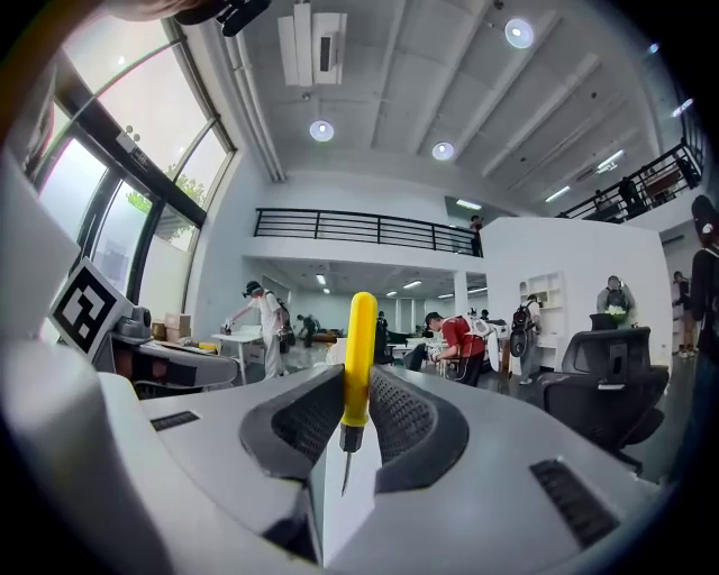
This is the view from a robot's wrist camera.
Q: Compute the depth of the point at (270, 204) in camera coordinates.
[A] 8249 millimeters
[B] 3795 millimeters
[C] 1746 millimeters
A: B
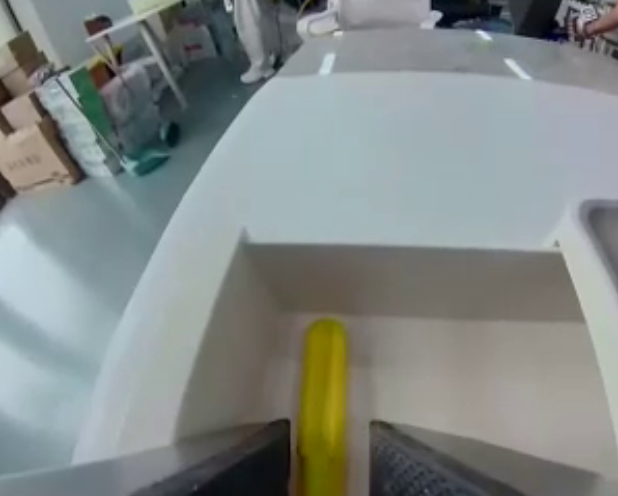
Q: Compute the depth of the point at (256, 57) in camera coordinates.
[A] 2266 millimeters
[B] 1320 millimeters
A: A
